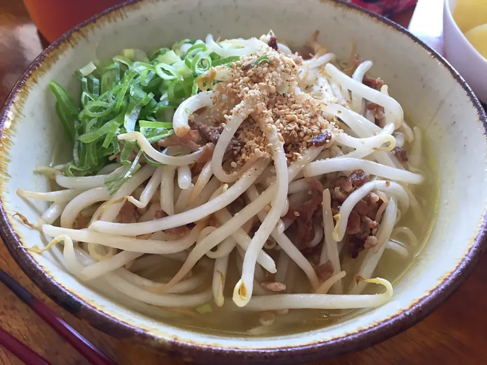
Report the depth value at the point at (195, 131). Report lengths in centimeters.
20.6 cm
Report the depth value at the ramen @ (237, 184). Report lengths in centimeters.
19.8 cm
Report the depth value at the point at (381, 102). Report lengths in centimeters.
23.4 cm
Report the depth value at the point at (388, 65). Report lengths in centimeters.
25.8 cm
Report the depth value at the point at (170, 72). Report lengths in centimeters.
22.9 cm
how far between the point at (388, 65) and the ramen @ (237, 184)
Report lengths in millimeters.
105 mm
